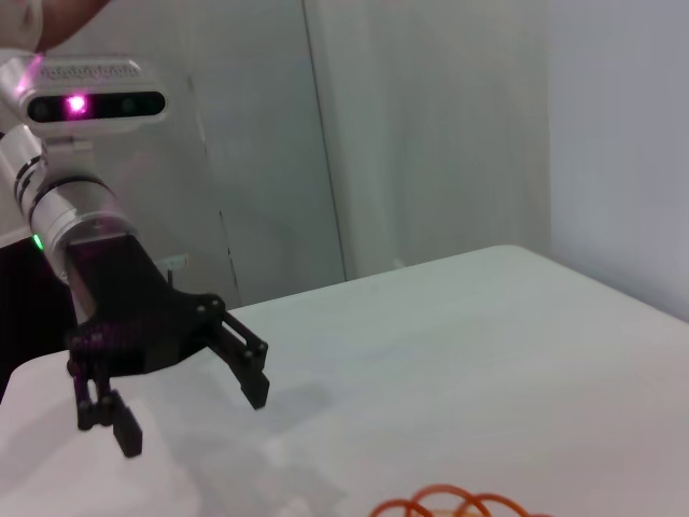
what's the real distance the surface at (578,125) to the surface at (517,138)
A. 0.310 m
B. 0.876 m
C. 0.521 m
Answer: A. 0.310 m
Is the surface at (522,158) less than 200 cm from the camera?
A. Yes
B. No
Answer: A. Yes
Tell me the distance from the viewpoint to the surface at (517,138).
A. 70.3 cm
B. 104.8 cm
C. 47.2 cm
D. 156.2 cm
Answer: B. 104.8 cm
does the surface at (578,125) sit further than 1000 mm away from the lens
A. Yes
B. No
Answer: B. No
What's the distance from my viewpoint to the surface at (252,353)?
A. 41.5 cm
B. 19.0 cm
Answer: A. 41.5 cm
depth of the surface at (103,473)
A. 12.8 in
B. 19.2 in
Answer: B. 19.2 in
